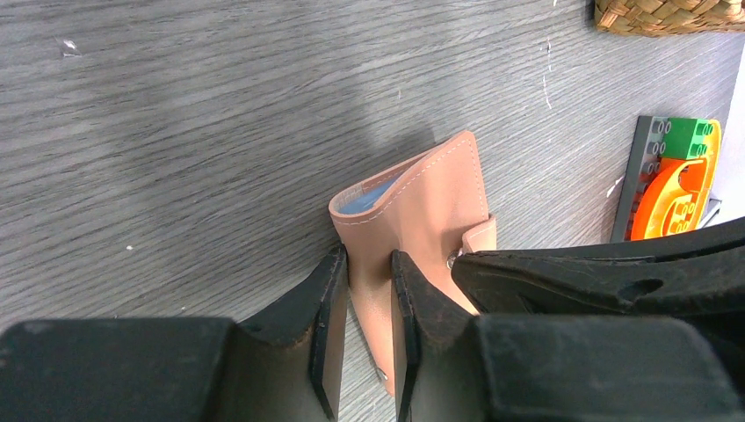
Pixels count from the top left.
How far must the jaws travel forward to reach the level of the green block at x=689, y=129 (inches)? Approximately 6.1 in.
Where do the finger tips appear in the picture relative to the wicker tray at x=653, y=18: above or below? Below.
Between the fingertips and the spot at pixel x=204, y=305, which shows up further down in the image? The spot at pixel x=204, y=305.
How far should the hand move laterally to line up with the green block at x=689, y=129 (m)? 0.250 m right.
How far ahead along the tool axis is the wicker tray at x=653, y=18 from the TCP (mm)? Approximately 122 mm.
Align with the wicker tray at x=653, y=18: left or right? Right.
